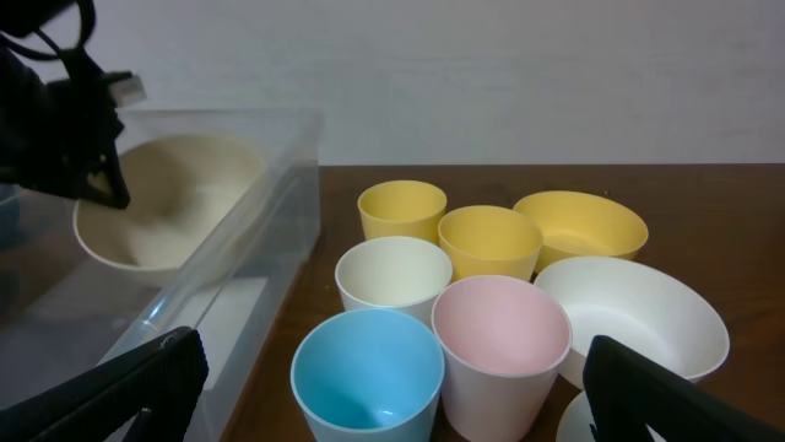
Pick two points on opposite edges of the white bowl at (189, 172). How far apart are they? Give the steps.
Actual size: about 16.6 cm
Opposite edges: (106, 263), (213, 135)
Size in the image = sqrt((213 - 106)^2 + (263 - 135)^2) = 167 px
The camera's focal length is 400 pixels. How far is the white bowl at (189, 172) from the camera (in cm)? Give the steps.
Distance = focal length * actual size / size in the image = 400 * 16.6 / 167 = 39.8 cm
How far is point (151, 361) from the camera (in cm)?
7.3
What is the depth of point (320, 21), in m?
0.525
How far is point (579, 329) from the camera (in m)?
0.318
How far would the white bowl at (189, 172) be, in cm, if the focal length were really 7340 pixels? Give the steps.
Distance = focal length * actual size / size in the image = 7340 * 16.6 / 167 = 729.6 cm
